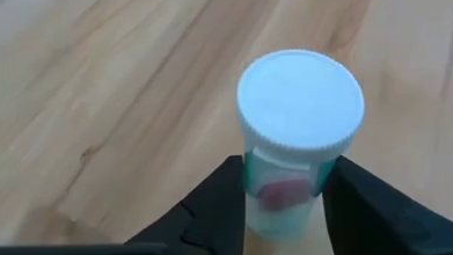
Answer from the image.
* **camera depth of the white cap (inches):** 3.0
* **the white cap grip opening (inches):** 1.0
